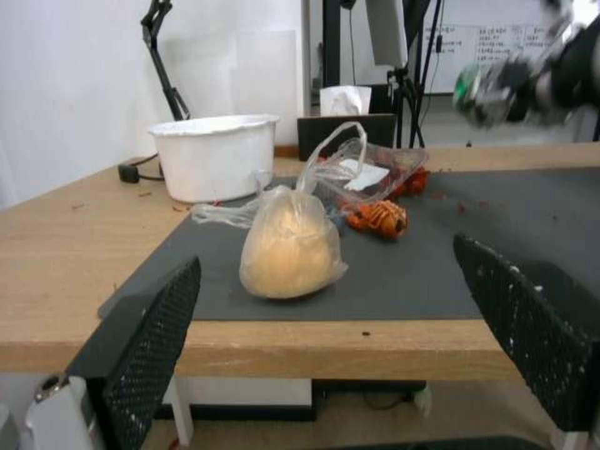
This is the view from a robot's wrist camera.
> What's the range from the camera to the spot at [144, 89]? Use a full sentence.
The distance between the lens and the spot at [144, 89] is 82.8 centimetres.
> Looking at this photo, what's the depth of the spot at [94, 178]? Use a full sentence.
The spot at [94, 178] has a depth from the camera of 69.5 centimetres.
> Check: the spot at [209, 408] nearer than 60 centimetres to camera? Return a boolean.
False
> Does the spot at [215, 170] appear deeper in the image than the spot at [406, 374]? Return a boolean.
True
> For this image, determine the depth of the spot at [200, 147]. Use a full sentence.
The camera is separated from the spot at [200, 147] by 45.8 centimetres.
> distance from camera to the spot at [304, 330]? Use a full sentence.
The spot at [304, 330] has a depth from the camera of 23.8 centimetres.
> How distant is the spot at [200, 147] from the spot at [144, 89]? Use a full sentence.
The Euclidean distance from the spot at [144, 89] to the spot at [200, 147] measures 50.0 centimetres.
> Roughly how far is the spot at [94, 178] from the spot at [209, 408] in the actual scene? Use a full sentence.
Taking depth into account, the spot at [94, 178] and the spot at [209, 408] are 78.6 centimetres apart.
